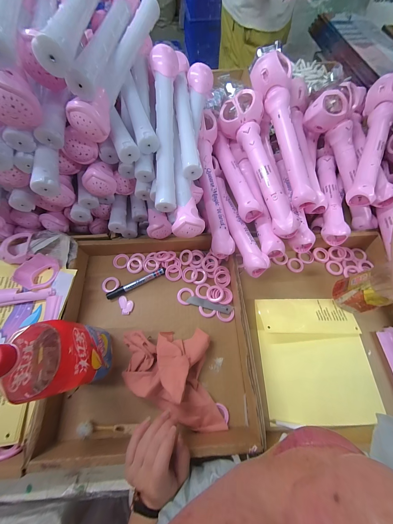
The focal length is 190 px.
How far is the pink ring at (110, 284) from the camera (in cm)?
43.3
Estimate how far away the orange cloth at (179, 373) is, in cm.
34.1
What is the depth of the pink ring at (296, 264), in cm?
45.9
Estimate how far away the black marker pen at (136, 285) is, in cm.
43.0
